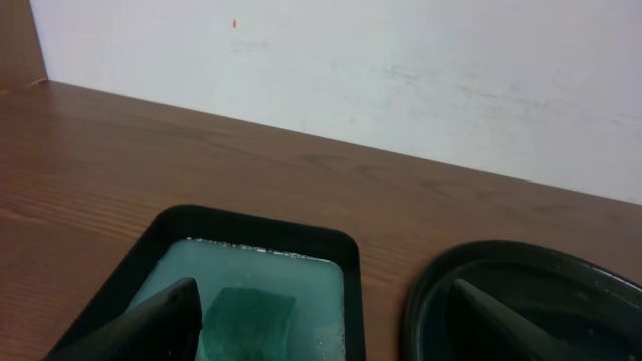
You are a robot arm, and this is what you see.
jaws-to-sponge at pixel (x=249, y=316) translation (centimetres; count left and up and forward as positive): 5.4, -12.1, 9.8
